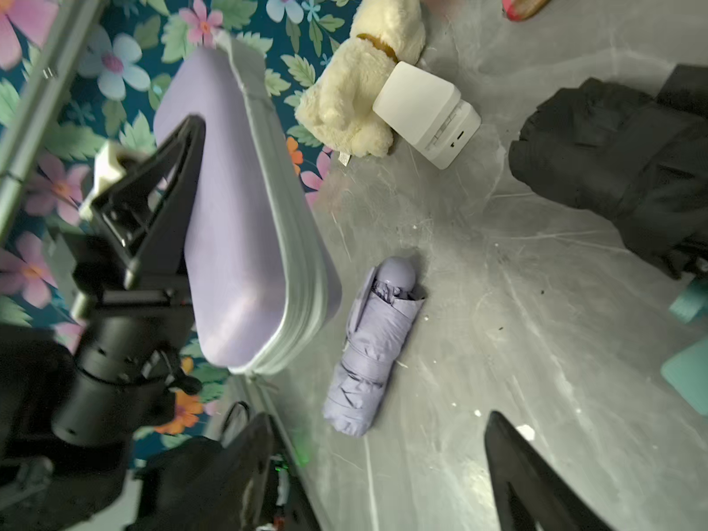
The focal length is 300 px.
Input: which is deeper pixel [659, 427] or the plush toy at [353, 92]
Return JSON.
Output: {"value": "plush toy at [353, 92]"}
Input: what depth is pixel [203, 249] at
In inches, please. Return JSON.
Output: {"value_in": 5.9}
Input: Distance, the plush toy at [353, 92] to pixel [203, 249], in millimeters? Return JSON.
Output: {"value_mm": 327}
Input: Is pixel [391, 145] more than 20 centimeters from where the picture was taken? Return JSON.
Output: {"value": true}
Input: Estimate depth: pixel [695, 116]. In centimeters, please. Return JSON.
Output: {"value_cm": 14.7}
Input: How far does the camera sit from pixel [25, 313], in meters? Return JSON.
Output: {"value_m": 0.477}
